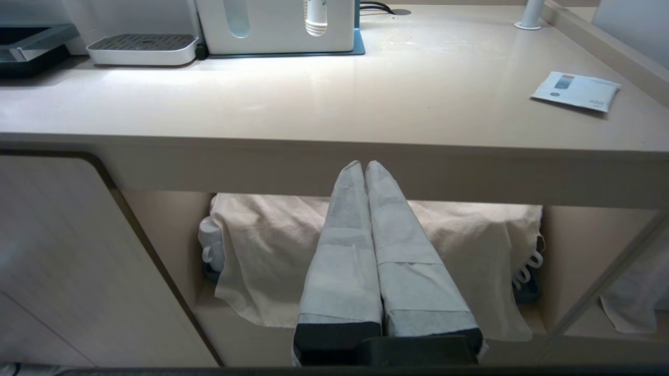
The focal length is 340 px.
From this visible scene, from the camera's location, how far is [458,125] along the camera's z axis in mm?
449

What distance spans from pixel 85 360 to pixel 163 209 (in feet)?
2.408

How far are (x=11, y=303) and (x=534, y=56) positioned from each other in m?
1.248

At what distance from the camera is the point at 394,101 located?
19.72 inches

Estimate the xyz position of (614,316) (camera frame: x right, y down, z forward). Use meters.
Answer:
(0.635, 0.283, 0.761)

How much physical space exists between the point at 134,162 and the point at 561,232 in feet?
2.603

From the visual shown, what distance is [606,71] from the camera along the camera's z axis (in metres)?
0.569

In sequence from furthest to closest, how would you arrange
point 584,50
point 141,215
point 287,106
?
point 584,50 → point 141,215 → point 287,106

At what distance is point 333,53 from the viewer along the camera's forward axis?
646 millimetres

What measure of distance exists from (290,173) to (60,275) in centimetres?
57.5

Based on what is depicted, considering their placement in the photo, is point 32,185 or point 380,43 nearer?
point 32,185

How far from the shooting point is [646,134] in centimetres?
42.7

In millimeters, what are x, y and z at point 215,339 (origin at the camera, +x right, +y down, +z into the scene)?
(-310, 379, 867)

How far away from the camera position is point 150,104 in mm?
503

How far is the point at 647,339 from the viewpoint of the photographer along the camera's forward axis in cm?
73.3

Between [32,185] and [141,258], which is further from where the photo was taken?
[141,258]

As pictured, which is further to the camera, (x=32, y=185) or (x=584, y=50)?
(x=584, y=50)

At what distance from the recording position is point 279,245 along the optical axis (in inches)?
29.85

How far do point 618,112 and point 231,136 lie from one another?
53.2 centimetres

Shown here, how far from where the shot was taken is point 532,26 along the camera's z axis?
0.745 meters

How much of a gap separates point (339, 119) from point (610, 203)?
0.396m

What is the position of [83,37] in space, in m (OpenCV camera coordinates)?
(-0.470, -0.289, 0.625)

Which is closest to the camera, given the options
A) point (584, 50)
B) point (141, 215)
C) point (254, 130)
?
point (254, 130)
